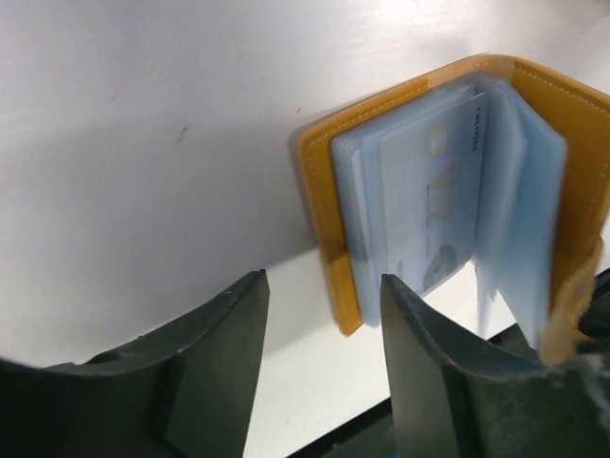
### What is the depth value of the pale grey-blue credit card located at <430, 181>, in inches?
Approximately 6.2 inches.

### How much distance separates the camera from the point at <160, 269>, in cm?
Estimated at 13.8 centimetres.

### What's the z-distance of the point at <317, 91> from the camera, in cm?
I'd say 13.3 centimetres.

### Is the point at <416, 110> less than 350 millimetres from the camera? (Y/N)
Y.

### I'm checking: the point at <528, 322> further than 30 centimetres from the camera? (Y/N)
N.

